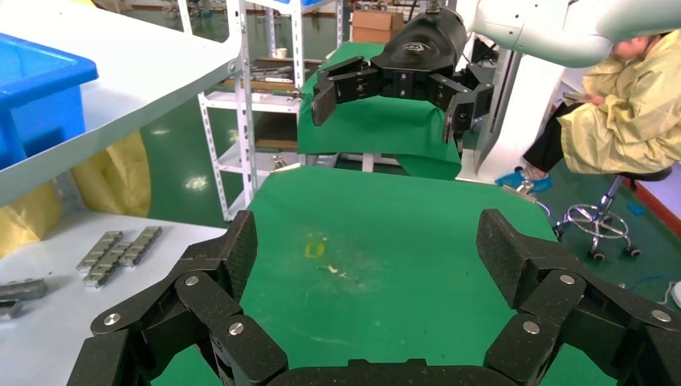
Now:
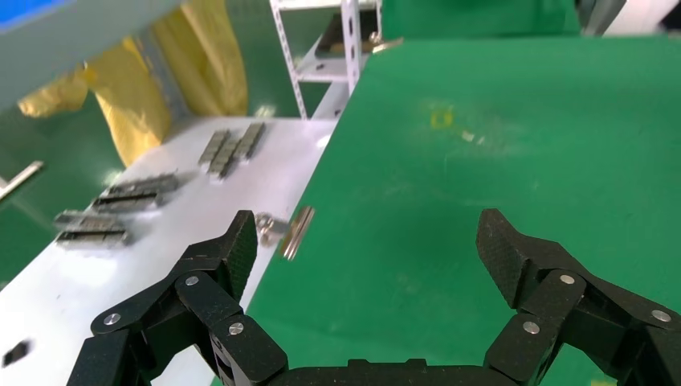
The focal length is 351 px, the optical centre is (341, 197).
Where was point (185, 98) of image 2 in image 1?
[81, 193]
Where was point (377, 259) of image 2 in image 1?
out of view
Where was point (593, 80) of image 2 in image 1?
[443, 221]
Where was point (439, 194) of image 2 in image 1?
[294, 329]
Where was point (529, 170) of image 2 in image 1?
[376, 307]
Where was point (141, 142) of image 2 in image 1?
[18, 236]
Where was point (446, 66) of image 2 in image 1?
[330, 195]
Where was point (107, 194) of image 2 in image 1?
out of view
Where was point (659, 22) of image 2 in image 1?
[522, 156]
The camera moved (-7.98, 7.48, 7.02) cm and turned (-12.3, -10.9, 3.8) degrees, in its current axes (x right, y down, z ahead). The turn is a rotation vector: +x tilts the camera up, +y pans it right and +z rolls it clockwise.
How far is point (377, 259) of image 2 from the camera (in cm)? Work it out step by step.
Same point in image 1: out of view, so can't triangulate
Depth ≈ 35.8 cm
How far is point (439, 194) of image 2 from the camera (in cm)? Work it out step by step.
Same point in image 1: (294, 329)
Lens distortion: small
With the camera's turn undone = (294, 329) rotated by (12.3, 10.9, -3.8) degrees = (368, 248)
Parallax in x = 368 - 439 = -71 px
Pixels from centre = 368 - 341 = 27 px
Depth = (focal length · move right - pixels from centre · move ahead) / parallax = (351 · (-7.98) - 27 · 7.02) / (-71) = (-2800.98 - 189.54) / (-71) = -2990.52 / (-71) = 42.1 cm
